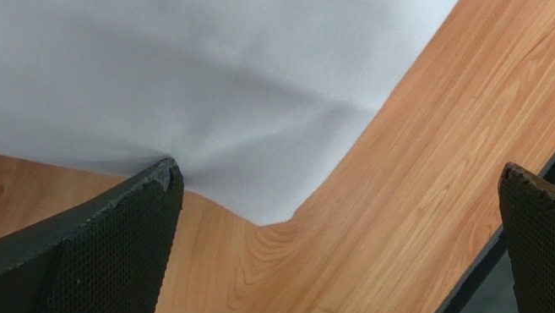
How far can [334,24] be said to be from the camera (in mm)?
136

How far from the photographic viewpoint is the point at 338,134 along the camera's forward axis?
16.2 centimetres

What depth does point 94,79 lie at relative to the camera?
12.2 centimetres

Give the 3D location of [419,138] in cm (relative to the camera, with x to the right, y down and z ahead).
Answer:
(5.9, -0.8, 22.4)

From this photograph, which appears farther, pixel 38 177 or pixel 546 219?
pixel 38 177

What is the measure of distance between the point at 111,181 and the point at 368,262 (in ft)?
0.468

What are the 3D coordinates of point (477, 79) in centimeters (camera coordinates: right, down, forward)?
(8.4, -3.2, 22.0)

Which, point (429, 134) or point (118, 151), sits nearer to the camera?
point (118, 151)

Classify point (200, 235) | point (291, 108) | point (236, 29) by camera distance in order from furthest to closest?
point (200, 235)
point (291, 108)
point (236, 29)

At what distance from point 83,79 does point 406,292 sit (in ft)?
0.772

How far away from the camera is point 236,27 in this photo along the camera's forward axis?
12.7cm

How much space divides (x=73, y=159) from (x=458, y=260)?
24.6 cm

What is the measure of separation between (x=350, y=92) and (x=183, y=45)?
0.051m

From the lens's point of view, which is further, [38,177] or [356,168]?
[356,168]

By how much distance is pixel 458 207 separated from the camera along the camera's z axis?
0.278 metres

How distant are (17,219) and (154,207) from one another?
45 mm

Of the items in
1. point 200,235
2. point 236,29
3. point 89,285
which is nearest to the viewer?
point 89,285

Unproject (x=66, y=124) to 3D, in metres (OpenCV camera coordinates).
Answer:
(-0.046, -0.007, 0.125)

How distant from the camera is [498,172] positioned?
0.911 feet

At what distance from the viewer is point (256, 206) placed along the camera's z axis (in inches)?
6.69

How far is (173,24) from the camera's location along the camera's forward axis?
121 millimetres

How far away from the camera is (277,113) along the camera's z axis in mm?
148

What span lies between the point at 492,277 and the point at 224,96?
11.24 inches
